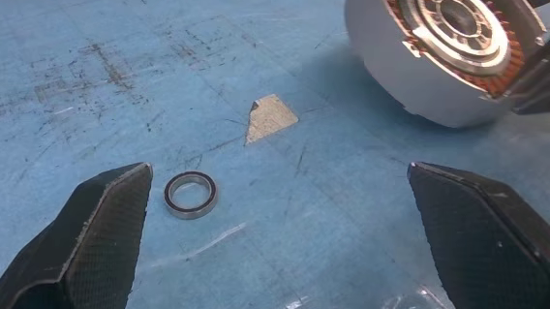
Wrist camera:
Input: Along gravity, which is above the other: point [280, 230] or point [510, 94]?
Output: point [510, 94]
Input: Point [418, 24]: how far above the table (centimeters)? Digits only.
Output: 4.0
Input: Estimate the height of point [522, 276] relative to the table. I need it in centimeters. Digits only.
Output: 5.6
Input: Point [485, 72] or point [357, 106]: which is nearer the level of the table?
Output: point [357, 106]
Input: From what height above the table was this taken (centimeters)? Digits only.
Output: 11.6
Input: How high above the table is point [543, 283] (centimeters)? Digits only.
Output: 6.0
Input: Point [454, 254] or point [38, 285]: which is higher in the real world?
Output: point [38, 285]
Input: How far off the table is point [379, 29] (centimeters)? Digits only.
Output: 4.1
